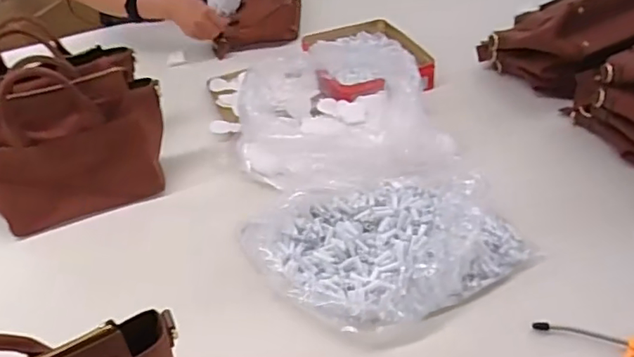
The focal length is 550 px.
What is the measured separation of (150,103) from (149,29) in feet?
1.552

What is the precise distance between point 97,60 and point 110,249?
313 mm

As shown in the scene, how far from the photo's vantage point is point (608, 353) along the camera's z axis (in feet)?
2.052

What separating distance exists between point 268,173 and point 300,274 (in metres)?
0.236

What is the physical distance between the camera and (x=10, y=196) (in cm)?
83.5

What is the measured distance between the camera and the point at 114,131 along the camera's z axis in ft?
2.741

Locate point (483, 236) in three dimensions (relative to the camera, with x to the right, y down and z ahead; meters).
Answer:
(0.216, 0.075, 0.718)

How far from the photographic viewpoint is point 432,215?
2.370 ft

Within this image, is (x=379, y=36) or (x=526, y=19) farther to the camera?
(x=379, y=36)

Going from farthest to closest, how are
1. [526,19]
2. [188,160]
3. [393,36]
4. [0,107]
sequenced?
1. [393,36]
2. [526,19]
3. [188,160]
4. [0,107]

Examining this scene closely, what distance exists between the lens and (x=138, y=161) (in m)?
0.878

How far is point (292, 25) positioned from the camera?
4.436ft

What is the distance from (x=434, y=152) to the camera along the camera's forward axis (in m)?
0.871

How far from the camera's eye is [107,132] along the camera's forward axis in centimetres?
83.0

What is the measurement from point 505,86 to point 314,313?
67.9cm

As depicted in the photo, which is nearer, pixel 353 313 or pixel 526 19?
pixel 353 313

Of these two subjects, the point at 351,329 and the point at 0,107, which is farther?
the point at 0,107

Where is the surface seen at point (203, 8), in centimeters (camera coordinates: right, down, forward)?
(-25.5, -38.3, 124.5)

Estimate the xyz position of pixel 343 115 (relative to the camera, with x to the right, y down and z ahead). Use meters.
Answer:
(0.047, -0.112, 0.987)

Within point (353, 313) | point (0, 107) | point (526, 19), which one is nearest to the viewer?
point (353, 313)

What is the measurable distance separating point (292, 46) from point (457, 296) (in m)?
0.825

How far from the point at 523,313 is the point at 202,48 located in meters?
0.926

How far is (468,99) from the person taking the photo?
1162 mm
